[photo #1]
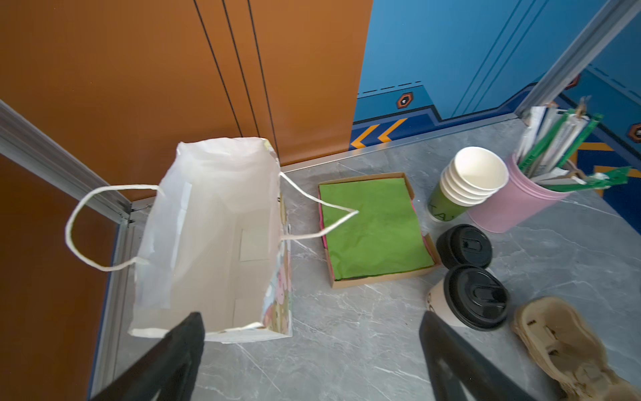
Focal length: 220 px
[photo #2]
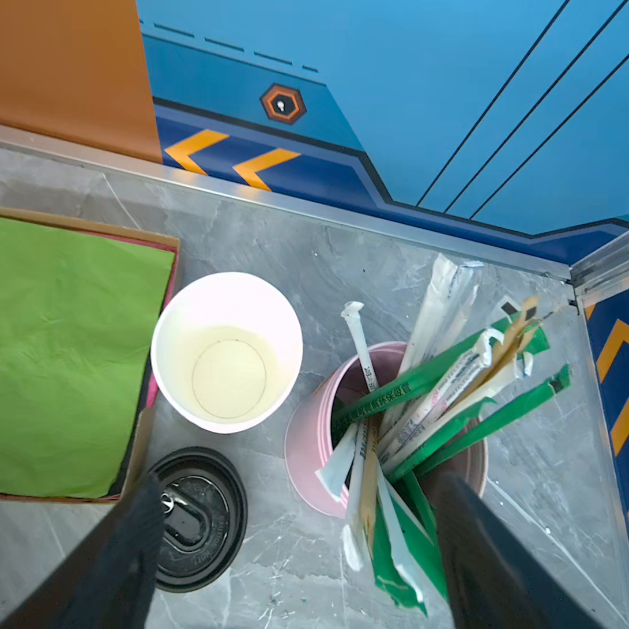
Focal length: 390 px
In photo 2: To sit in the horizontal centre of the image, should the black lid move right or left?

right

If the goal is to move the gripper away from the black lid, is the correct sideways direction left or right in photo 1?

left

